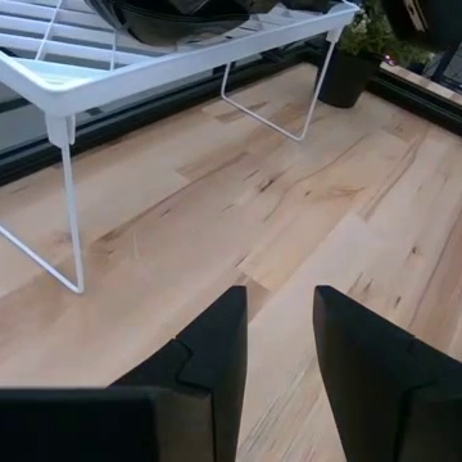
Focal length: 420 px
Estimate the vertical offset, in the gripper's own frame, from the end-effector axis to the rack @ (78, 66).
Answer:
Up: 6.5 cm.
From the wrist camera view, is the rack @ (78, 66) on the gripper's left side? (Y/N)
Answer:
Y.
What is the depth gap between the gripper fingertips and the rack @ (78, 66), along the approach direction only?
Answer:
13.3 cm.
